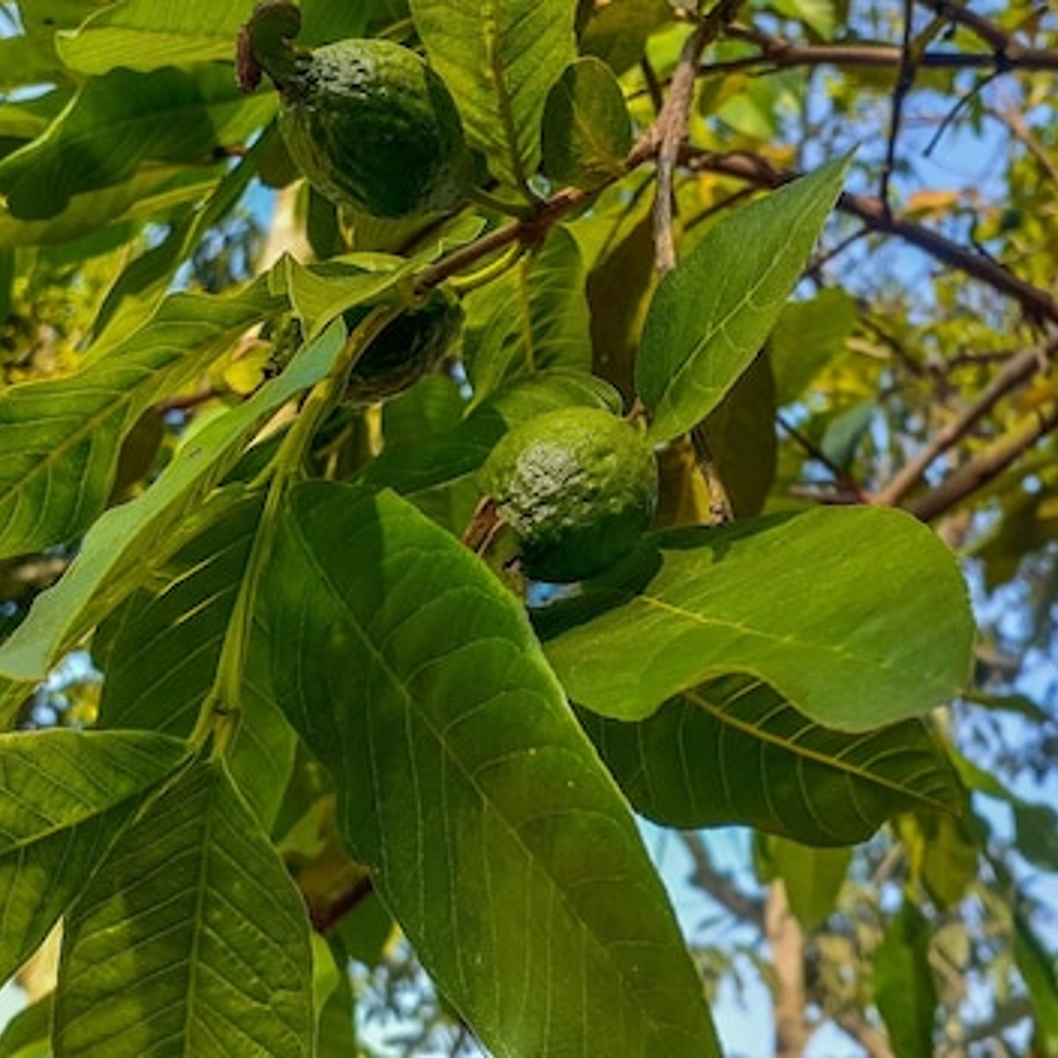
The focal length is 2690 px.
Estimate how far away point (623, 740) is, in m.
0.704
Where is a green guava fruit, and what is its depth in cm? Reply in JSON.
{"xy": [575, 491], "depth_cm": 63.9}
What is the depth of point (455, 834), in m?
0.609
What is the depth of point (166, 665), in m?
0.680
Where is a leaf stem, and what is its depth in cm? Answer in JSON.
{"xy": [266, 533], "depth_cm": 66.5}
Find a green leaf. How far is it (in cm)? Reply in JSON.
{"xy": [779, 629], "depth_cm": 59.9}
